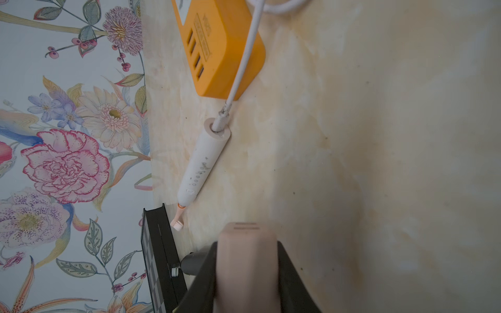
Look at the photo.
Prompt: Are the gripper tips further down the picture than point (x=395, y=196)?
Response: Yes.

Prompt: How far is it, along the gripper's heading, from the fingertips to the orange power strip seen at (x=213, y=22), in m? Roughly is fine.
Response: Roughly 0.06 m.

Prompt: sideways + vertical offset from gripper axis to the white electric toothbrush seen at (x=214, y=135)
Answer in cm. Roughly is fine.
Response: 3 cm left, then 4 cm up.

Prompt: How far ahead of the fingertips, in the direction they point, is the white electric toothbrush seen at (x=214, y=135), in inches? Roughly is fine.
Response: Roughly 3 in.

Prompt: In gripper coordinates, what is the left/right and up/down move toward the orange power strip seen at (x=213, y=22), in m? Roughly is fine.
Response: 0.02 m left, then 0.11 m up.

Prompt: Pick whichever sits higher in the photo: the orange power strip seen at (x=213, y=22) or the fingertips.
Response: The orange power strip seen at (x=213, y=22).

